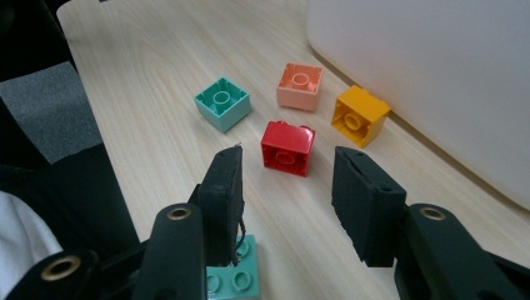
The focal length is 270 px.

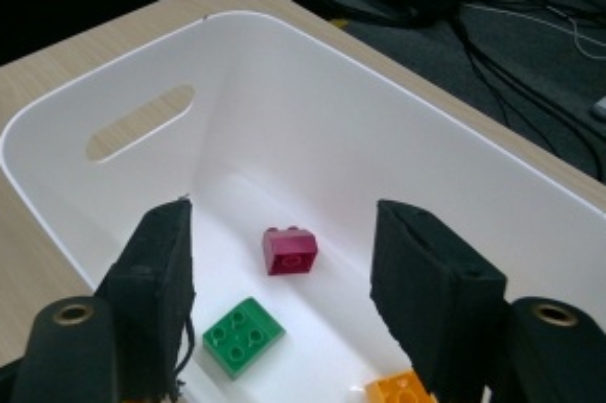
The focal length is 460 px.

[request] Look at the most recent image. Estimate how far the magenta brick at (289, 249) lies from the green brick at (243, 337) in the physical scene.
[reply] 2.6 inches
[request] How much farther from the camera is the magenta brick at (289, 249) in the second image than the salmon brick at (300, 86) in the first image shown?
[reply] 3.8 inches
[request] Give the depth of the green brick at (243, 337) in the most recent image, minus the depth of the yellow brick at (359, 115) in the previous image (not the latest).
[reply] 3.8 inches
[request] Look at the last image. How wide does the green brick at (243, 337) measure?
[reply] 1.7 inches
